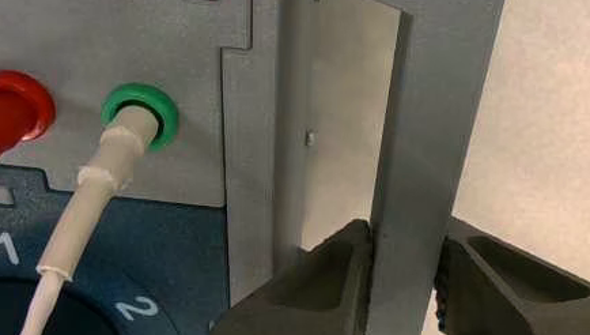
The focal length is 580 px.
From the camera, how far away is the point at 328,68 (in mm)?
198

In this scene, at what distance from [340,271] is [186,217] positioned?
42 mm

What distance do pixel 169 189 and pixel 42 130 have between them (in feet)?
0.09

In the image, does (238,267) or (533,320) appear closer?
(533,320)

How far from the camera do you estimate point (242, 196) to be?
0.402ft

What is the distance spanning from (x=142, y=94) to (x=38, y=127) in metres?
0.02

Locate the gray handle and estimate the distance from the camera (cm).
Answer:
(428, 109), 10.2 cm

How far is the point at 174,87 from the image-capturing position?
110 millimetres

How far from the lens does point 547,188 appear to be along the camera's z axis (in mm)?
218

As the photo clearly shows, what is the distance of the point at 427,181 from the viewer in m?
0.11

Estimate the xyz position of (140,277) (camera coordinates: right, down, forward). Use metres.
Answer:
(-0.035, 0.025, 0.142)

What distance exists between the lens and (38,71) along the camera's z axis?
11.3 centimetres

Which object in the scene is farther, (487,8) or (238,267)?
(238,267)

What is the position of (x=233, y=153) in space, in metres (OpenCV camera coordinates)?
(-0.012, -0.003, 0.116)

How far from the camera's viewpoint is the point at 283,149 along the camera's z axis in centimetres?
11.8

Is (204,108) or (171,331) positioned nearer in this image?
(204,108)

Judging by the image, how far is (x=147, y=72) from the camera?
109 mm

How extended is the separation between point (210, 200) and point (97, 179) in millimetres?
28
